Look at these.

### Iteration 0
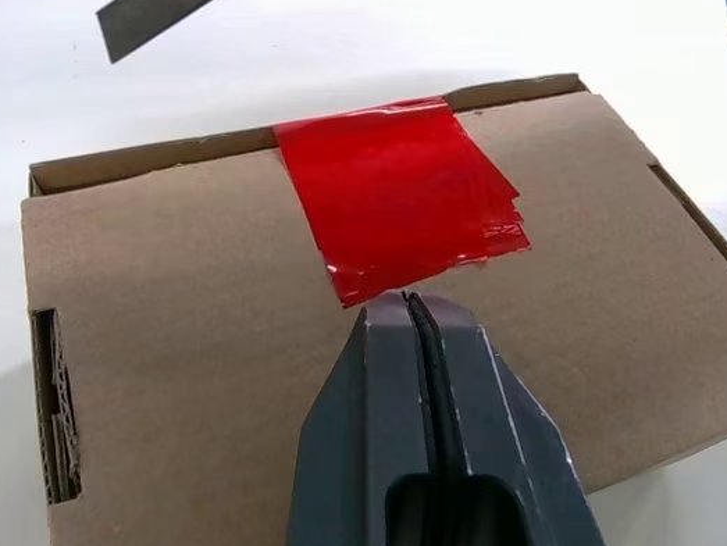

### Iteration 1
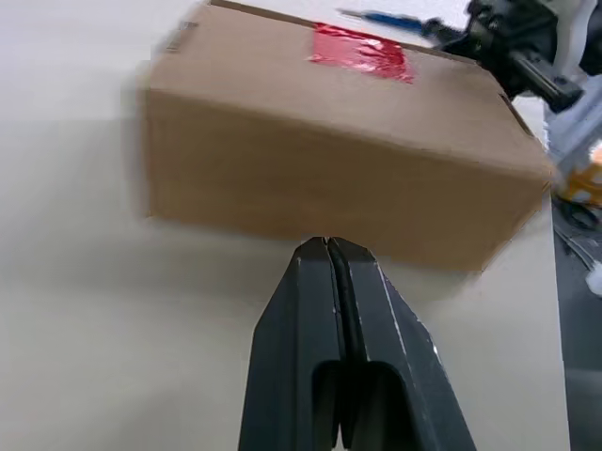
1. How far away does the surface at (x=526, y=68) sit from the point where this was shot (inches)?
around 7.9 inches
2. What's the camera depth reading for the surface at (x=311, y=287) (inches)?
around 2.7 inches
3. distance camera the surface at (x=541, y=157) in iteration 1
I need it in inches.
around 5.5 inches
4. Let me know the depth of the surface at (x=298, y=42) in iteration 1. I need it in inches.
around 6.6 inches
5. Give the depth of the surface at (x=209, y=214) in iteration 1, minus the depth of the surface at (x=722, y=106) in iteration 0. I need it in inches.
-4.6 inches
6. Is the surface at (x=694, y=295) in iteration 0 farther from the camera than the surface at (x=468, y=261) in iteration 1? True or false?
false
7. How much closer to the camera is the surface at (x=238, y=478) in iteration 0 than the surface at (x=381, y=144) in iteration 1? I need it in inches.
1.3 inches
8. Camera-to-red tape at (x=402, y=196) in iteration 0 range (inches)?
around 5.1 inches
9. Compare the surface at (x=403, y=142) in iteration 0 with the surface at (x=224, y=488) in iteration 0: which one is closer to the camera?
the surface at (x=224, y=488) in iteration 0
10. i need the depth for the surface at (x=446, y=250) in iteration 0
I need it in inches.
around 4.7 inches
